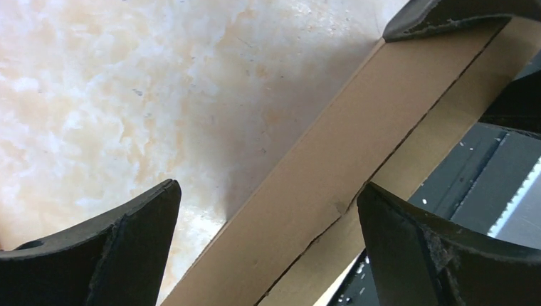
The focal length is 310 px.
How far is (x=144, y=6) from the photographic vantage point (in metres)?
0.30

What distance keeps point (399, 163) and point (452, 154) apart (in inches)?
10.24

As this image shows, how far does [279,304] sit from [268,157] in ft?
0.69

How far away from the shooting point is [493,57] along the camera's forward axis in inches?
5.58

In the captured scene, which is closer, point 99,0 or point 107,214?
point 107,214

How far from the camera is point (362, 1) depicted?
1.043 ft

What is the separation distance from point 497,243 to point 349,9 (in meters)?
0.30

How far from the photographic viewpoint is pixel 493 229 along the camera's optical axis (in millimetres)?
374

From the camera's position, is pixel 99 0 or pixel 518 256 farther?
pixel 99 0

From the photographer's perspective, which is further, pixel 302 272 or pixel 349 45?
pixel 349 45

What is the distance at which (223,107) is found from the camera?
0.33 metres

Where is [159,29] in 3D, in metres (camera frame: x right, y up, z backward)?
(-0.113, 0.125, -0.308)

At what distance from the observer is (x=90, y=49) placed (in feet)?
1.01

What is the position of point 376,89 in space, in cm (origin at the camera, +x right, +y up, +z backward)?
(4.8, 2.9, -14.1)

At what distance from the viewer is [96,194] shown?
1.101 ft

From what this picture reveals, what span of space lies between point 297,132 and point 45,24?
278 millimetres

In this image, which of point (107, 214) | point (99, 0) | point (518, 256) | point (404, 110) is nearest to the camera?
point (518, 256)

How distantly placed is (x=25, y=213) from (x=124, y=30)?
0.752ft

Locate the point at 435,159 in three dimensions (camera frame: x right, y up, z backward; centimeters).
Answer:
(8.0, -0.3, -15.0)

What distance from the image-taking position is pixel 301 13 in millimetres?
316

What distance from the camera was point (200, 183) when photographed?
1.122 feet

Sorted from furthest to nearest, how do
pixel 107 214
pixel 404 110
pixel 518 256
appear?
pixel 404 110, pixel 107 214, pixel 518 256
